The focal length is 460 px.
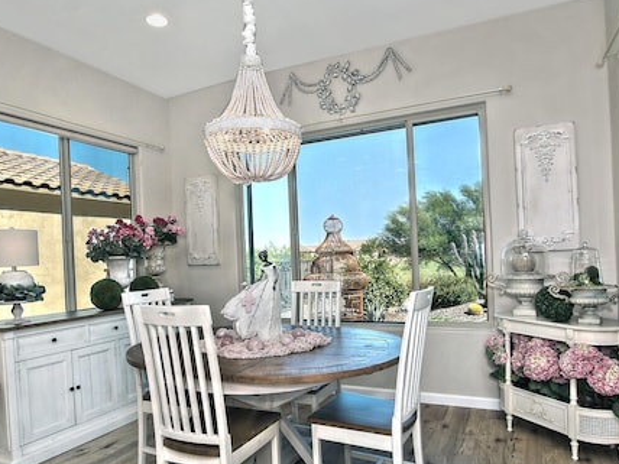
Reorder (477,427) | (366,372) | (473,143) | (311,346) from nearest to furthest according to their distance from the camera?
1. (366,372)
2. (311,346)
3. (477,427)
4. (473,143)

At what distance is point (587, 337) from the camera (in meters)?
2.69

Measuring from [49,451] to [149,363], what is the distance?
1567 millimetres

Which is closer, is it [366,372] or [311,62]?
[366,372]

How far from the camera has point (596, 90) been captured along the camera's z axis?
3.29 metres

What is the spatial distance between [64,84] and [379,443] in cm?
363

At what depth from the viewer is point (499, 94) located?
11.7 ft

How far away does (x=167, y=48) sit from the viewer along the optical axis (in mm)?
3858

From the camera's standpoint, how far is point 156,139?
4.75 metres

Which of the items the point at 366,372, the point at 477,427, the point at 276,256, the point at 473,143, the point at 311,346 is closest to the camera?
the point at 366,372

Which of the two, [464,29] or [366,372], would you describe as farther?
[464,29]

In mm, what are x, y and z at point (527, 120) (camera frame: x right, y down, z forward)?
(1601, -814, 3485)

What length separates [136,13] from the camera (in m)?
3.33

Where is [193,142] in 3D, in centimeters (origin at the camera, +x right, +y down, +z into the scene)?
(-121, -92, 482)

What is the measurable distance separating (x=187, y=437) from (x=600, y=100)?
3.37 meters

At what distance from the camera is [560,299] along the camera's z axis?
2918mm

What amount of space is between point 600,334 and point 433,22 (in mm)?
2504

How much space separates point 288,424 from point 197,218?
2779mm

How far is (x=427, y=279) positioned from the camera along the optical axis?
12.7 ft

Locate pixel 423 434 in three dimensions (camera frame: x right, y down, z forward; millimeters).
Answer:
(764, 1370, 3072)

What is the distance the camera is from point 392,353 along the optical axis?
2181 millimetres

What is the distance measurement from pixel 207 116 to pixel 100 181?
1.23m

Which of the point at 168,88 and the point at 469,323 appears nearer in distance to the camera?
the point at 469,323
